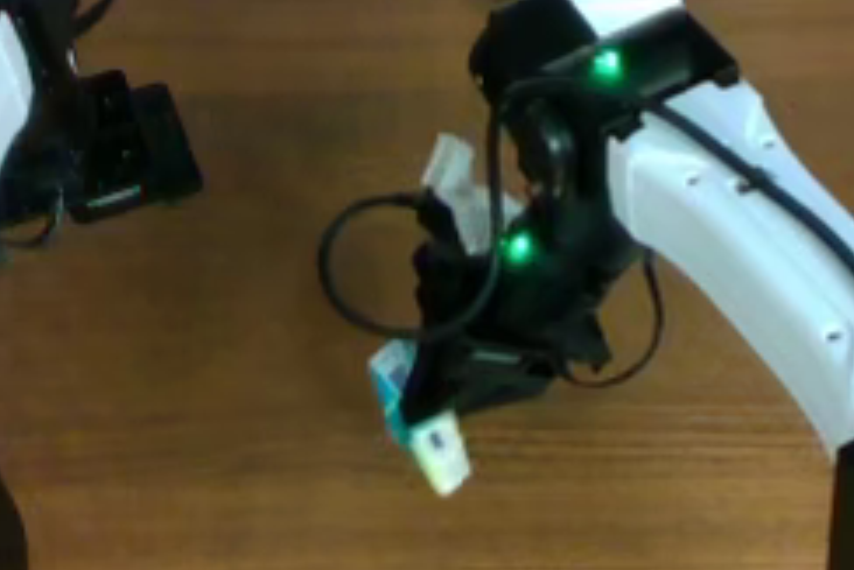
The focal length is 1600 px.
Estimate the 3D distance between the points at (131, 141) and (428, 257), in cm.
17.2
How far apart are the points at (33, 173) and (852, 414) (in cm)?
42.8
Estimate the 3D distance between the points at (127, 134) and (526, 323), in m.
0.232
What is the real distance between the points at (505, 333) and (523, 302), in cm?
2.0
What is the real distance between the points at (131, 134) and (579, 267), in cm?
24.8
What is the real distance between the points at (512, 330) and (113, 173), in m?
0.222
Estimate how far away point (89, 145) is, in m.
0.794
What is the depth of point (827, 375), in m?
0.560
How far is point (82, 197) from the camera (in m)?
0.812
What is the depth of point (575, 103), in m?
0.650
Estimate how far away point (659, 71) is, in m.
0.655
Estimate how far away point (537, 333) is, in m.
0.778
